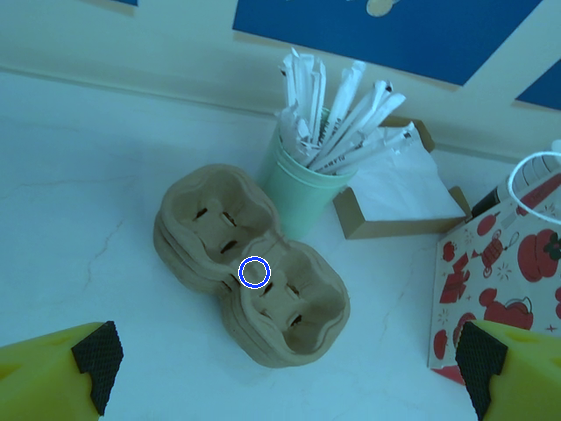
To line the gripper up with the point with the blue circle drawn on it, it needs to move 28mm to the left.
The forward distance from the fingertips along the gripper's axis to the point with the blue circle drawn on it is 197mm.
